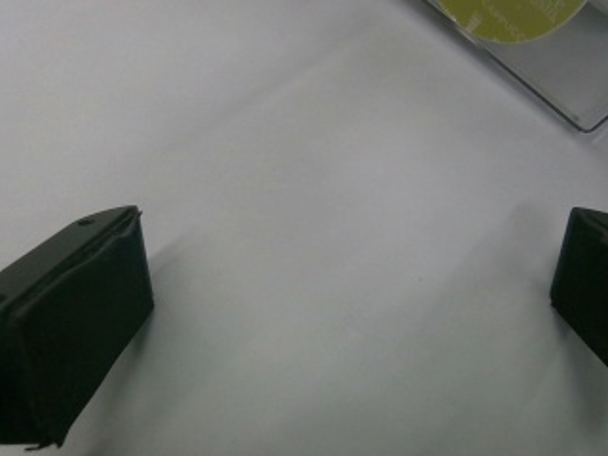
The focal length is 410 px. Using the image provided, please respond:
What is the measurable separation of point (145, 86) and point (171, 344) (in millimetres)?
76

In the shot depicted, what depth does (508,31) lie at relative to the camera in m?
0.11

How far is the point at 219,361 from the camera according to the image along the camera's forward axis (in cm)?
9.3

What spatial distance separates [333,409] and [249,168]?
0.208 ft

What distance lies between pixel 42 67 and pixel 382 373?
5.16 inches

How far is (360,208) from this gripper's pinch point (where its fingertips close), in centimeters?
0.9

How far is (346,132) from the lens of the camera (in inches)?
4.53

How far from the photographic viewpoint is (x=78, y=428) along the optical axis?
89 mm

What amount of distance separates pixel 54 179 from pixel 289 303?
7.2cm

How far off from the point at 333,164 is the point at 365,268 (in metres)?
0.03

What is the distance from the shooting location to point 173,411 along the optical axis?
0.09 meters

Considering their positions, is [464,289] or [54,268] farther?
[464,289]

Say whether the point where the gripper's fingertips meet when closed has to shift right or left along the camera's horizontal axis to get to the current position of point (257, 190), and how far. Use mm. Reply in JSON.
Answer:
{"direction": "left", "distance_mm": 28}

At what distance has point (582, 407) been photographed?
8.6cm

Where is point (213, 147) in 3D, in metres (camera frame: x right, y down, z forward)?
(-0.025, -0.022, 0.115)

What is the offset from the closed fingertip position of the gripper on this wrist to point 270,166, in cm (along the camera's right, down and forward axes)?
(-2.4, -1.9, 0.1)

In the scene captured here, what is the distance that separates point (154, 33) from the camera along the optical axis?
132 millimetres

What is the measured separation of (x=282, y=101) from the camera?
120 mm

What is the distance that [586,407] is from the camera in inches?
3.39

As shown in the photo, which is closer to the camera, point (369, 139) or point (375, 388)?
point (375, 388)

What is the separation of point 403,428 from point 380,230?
0.149ft

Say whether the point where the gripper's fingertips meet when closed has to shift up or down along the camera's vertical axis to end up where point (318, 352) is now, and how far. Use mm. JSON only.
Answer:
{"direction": "down", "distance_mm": 26}

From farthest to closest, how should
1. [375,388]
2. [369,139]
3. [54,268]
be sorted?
[369,139]
[375,388]
[54,268]

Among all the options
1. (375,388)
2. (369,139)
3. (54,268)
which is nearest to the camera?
(54,268)

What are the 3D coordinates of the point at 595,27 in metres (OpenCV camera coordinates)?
(0.094, -0.065, 0.127)

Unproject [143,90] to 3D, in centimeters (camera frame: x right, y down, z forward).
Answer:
(-4.7, -4.1, 12.3)

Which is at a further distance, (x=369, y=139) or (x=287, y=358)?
(x=369, y=139)
